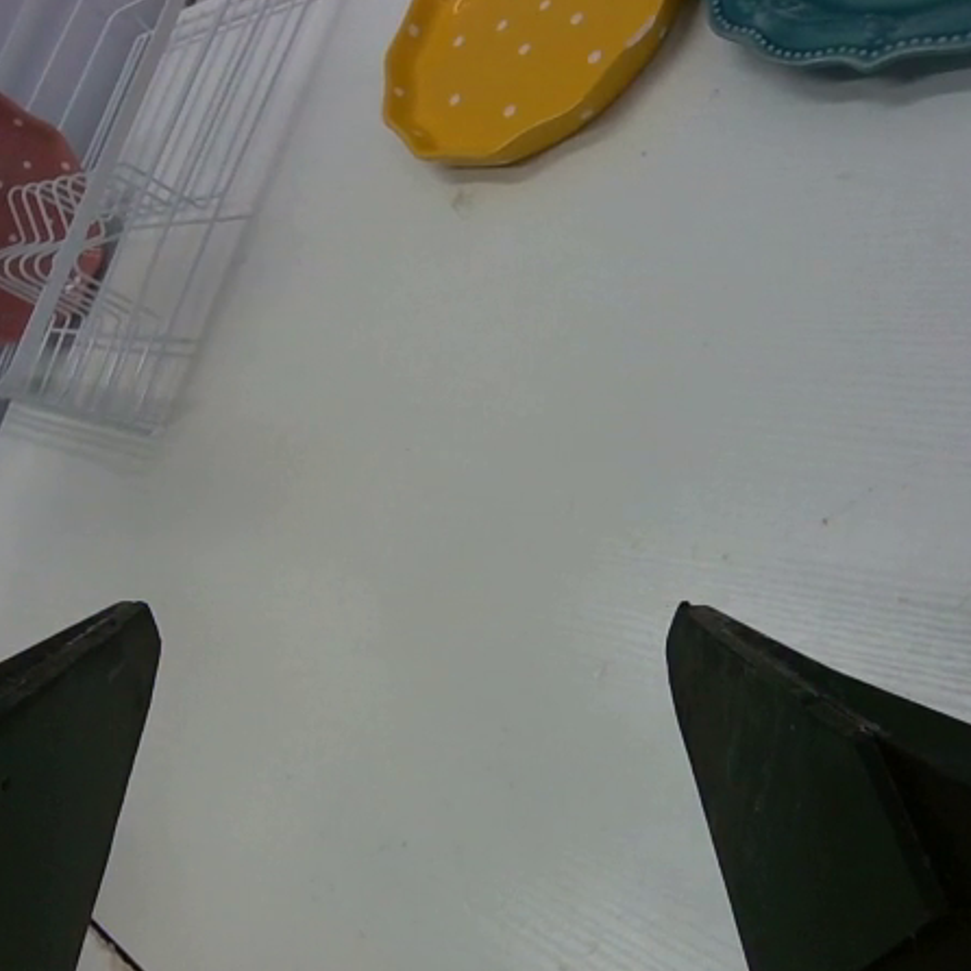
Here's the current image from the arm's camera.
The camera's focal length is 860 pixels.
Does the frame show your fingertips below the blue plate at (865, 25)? Yes
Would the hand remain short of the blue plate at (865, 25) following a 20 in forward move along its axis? No
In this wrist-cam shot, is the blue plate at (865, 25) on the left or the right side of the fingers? Right
